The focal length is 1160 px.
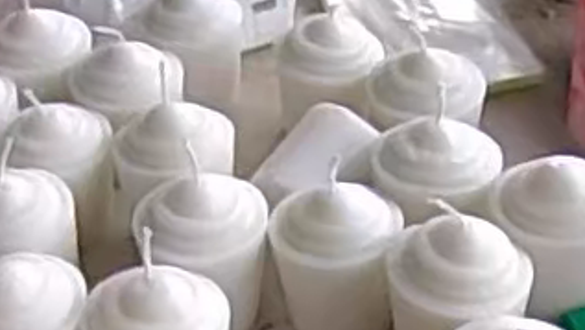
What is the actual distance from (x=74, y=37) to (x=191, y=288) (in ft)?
0.670

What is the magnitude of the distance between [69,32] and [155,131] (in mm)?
107

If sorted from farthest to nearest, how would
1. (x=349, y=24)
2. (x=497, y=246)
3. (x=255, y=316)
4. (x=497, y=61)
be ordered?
(x=497, y=61), (x=349, y=24), (x=255, y=316), (x=497, y=246)

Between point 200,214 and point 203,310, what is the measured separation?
0.157 ft

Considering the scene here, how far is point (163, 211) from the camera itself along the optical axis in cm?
49.4

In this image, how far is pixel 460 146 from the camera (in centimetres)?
51.9

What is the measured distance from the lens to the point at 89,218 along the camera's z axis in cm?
56.8

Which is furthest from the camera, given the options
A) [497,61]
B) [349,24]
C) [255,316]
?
[497,61]

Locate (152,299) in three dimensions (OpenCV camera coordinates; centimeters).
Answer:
(-5.4, 5.2, 44.9)

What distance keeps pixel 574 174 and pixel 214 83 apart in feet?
0.732

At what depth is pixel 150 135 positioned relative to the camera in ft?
1.763

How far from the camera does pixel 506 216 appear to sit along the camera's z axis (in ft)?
1.610

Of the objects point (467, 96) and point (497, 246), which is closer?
point (497, 246)

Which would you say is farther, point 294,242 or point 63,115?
point 63,115

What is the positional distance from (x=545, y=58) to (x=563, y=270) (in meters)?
0.235

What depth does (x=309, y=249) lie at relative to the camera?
49.3cm

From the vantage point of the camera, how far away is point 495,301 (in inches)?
17.97

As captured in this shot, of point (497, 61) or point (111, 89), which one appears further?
point (497, 61)

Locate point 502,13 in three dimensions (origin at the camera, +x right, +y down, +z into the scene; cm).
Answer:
(13.1, -9.4, 72.4)

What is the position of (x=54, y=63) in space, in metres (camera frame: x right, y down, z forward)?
(-0.122, -0.052, 0.593)

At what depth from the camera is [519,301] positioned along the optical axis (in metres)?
0.464

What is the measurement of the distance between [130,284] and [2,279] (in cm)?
5.0

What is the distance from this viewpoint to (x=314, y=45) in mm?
602
